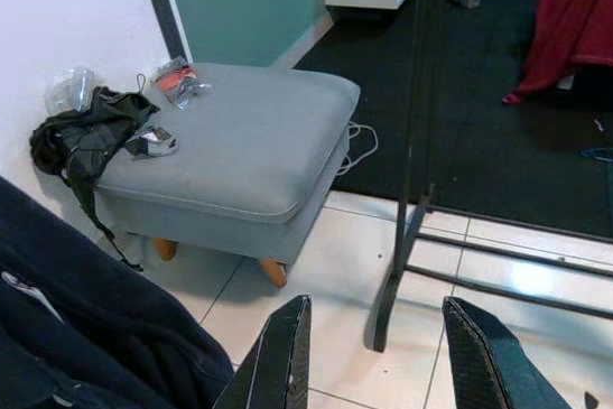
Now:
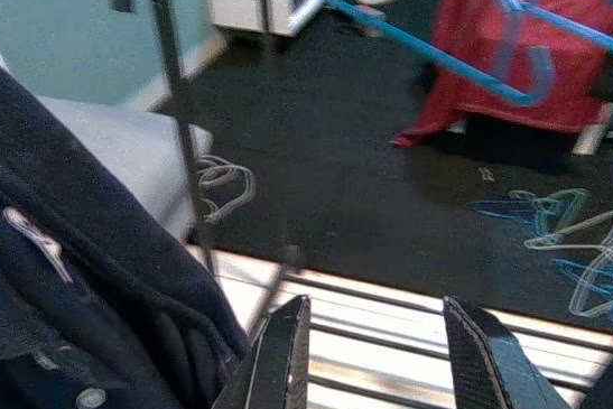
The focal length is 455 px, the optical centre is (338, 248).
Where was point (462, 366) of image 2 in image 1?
on the gripper
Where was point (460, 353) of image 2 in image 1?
on the gripper
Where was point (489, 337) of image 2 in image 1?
on the gripper
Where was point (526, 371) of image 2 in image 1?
on the gripper
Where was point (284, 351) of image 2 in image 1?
on the gripper
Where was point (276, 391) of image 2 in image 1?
on the gripper
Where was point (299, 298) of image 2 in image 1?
on the gripper
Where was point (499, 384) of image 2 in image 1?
on the gripper
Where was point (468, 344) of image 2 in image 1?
on the gripper
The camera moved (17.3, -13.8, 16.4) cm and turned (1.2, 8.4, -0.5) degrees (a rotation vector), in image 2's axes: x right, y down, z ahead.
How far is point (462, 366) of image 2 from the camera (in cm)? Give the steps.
Match in image 1: it moves with the camera, so can't triangulate
Estimated depth ≈ 9.5 cm
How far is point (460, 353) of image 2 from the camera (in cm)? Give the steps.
Match in image 1: it moves with the camera, so can't triangulate
Estimated depth ≈ 9.6 cm
